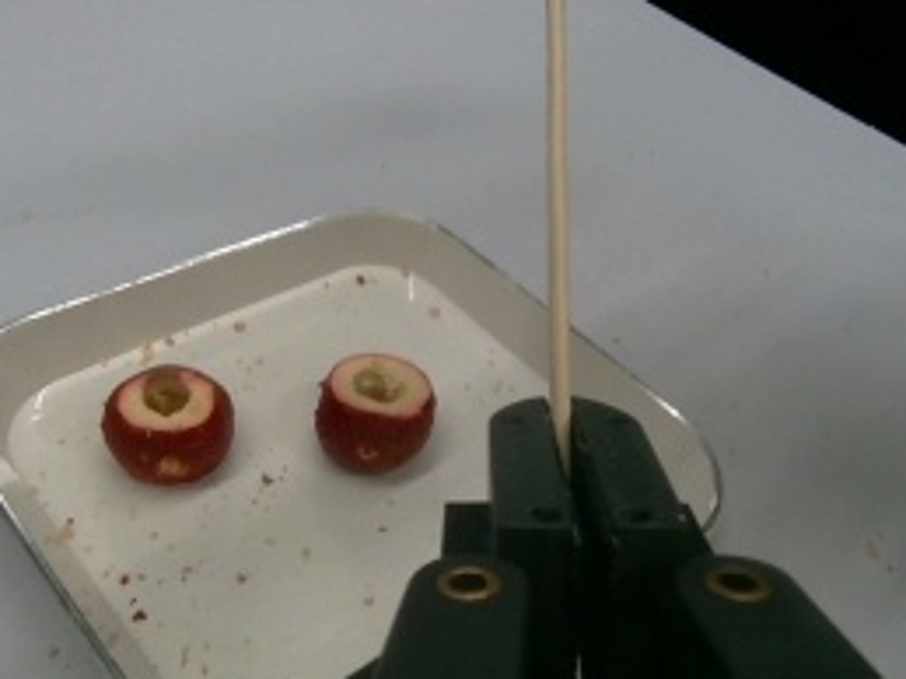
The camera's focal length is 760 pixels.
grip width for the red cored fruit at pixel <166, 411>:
2.8 cm
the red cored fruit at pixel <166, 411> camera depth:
18.0 cm
